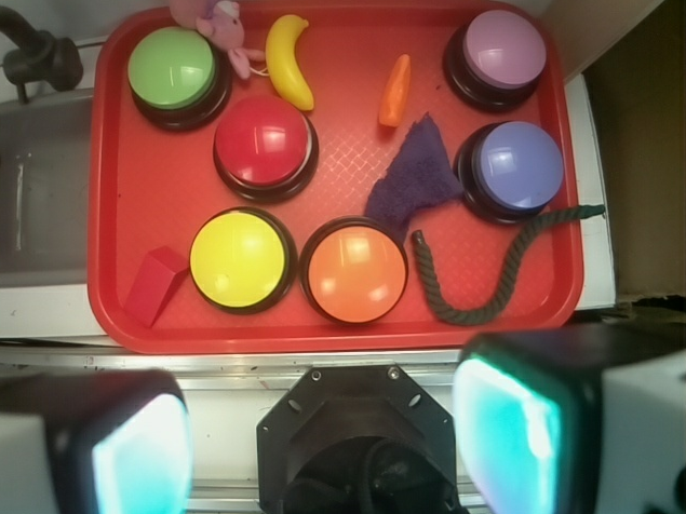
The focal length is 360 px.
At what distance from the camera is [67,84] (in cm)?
29.1

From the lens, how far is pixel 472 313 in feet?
0.95

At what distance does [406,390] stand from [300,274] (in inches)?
4.68

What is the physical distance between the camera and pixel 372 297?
0.26 metres

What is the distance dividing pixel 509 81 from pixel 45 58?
0.38 metres

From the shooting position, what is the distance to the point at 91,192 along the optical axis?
27.4 cm

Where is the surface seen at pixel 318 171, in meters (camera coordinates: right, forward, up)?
(-0.021, 0.301, 0.072)

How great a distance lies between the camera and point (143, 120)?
296 mm

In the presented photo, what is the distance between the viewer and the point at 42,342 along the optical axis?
277 mm

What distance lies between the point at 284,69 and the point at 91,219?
0.20 m

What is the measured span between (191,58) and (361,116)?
0.479 ft

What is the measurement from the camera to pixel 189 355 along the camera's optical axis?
0.28 meters

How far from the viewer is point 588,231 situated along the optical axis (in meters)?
0.32

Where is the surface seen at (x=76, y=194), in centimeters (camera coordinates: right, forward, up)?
(-23.2, 28.8, 5.5)

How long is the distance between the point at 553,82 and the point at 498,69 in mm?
63

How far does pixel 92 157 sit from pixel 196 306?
152 millimetres

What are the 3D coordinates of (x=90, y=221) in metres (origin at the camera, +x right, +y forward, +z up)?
(-0.205, 0.272, 0.029)

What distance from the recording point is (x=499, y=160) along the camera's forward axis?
278mm
